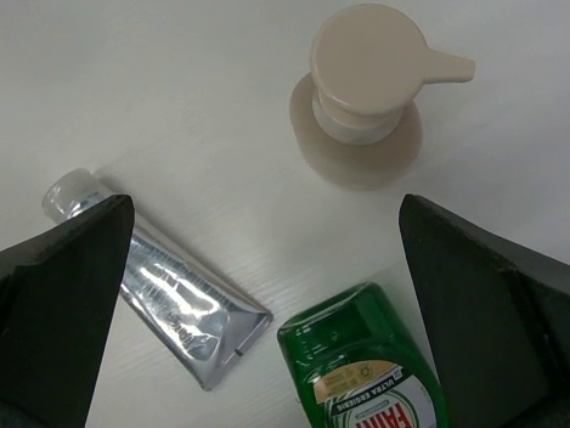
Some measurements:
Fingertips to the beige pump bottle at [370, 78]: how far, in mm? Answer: About 75 mm.
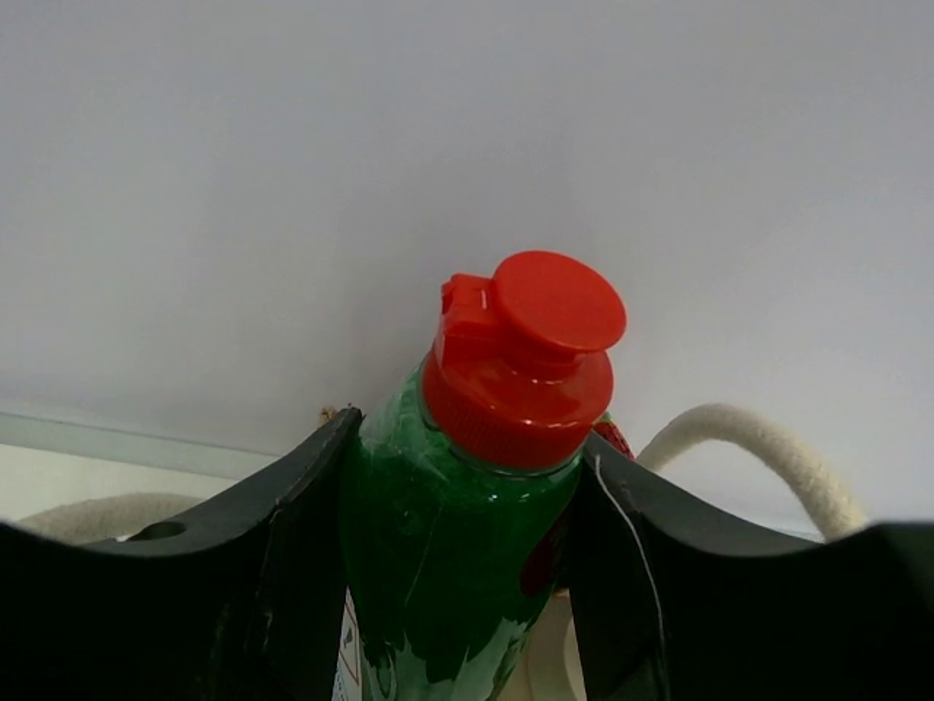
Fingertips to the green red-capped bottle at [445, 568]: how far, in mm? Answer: About 55 mm.
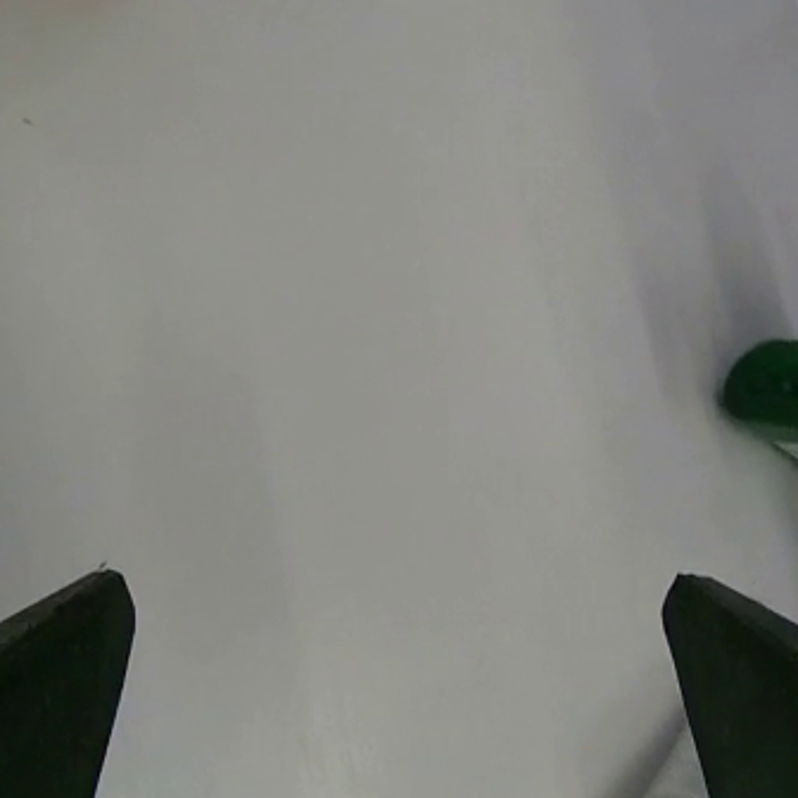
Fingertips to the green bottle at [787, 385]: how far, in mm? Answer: About 448 mm.
